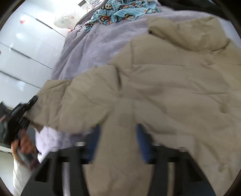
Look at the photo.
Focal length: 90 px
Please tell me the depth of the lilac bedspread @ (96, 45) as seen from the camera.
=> 38.4 cm
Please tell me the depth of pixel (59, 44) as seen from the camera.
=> 133.4 cm
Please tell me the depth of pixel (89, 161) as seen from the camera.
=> 6.4 cm
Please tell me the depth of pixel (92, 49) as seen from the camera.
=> 39.1 cm
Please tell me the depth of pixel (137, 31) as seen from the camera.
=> 27.0 cm
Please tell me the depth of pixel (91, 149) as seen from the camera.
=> 7.3 cm
